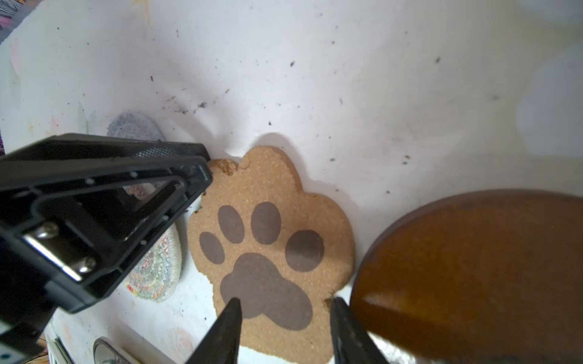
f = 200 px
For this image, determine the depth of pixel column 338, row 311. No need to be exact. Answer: 8 centimetres
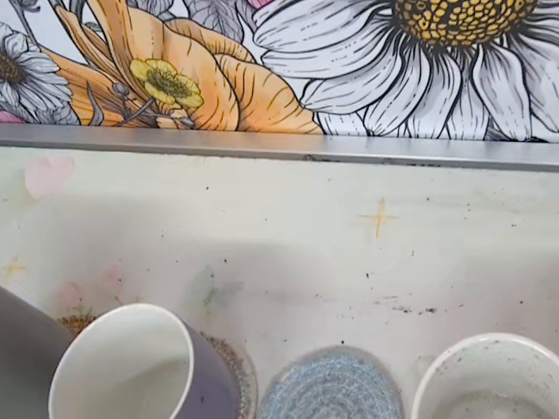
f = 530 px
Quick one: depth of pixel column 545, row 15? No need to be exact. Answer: 35 centimetres
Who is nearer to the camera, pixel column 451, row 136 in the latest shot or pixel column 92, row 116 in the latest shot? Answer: Pixel column 451, row 136 in the latest shot
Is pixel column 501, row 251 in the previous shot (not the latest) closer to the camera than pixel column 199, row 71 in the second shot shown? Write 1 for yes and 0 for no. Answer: 1
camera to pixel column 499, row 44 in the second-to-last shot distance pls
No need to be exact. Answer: 7 centimetres
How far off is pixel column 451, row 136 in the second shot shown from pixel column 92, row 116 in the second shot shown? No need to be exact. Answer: 38 centimetres
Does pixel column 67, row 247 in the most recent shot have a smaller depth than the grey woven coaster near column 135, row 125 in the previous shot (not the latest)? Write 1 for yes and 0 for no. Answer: 0
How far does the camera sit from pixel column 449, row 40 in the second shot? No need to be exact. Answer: 39 centimetres
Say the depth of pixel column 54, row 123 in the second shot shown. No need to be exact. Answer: 66 centimetres
